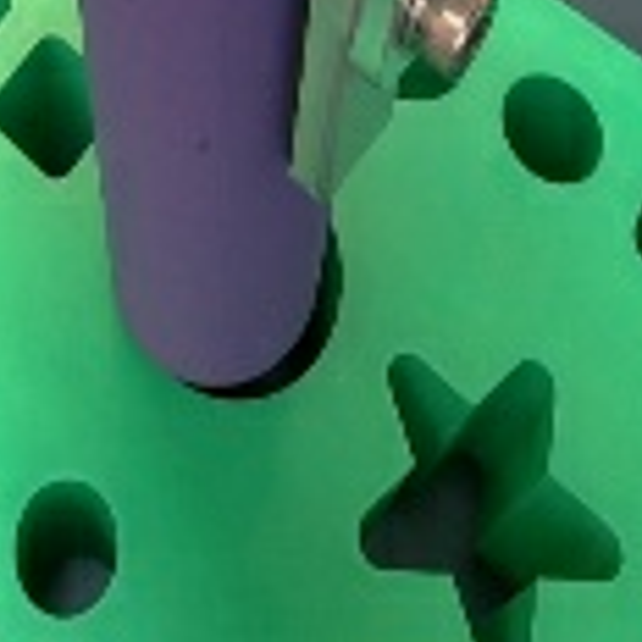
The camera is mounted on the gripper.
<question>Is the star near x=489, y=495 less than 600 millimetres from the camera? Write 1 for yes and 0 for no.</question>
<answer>1</answer>
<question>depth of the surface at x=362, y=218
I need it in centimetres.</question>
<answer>That's 22.2 centimetres.</answer>
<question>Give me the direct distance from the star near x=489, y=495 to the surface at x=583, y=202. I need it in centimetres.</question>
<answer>Roughly 6.4 centimetres.</answer>
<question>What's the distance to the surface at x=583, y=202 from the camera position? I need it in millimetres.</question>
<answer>236 millimetres or so.</answer>
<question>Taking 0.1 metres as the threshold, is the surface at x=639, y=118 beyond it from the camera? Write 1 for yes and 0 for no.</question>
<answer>1</answer>
